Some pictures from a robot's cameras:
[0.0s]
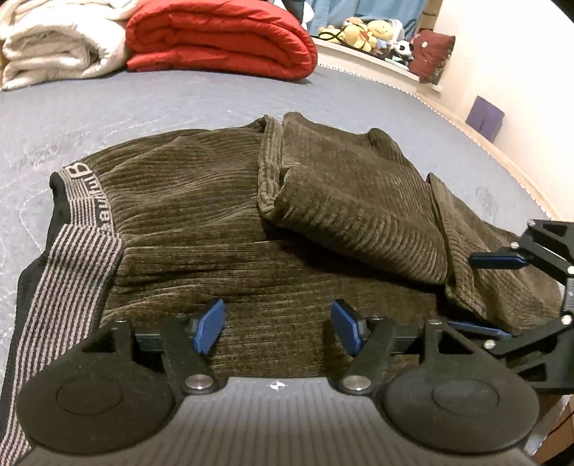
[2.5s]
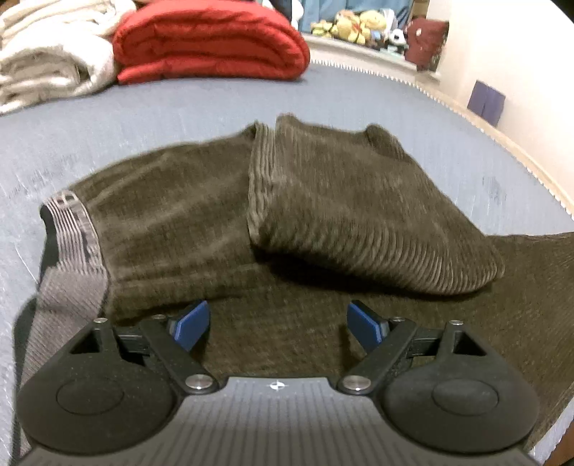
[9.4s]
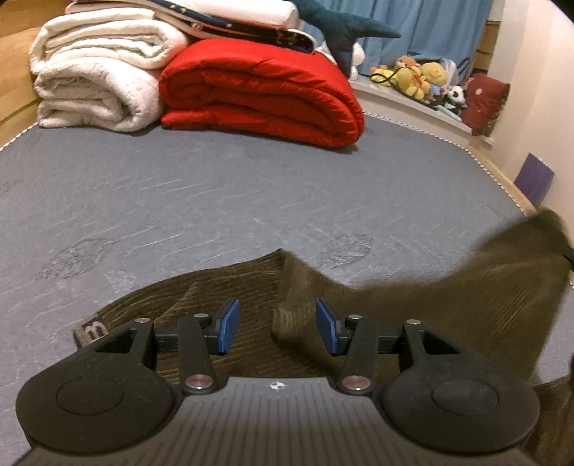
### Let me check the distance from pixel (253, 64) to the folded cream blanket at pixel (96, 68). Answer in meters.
about 0.461 m

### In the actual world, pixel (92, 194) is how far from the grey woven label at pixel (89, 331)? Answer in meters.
about 0.332 m

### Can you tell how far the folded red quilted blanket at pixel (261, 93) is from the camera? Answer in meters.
about 0.628 m

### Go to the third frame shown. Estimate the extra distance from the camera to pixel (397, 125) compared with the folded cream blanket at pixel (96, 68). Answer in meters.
about 0.635 m

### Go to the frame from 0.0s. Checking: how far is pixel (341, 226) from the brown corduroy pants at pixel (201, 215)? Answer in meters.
about 0.109 m

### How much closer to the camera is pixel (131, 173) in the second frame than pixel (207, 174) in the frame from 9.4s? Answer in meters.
0.294 m

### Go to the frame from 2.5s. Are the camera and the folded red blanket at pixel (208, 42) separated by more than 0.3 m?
yep

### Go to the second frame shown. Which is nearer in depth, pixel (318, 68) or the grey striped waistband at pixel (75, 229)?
the grey striped waistband at pixel (75, 229)

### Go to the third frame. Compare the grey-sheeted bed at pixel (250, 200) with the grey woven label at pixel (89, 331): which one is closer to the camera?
the grey woven label

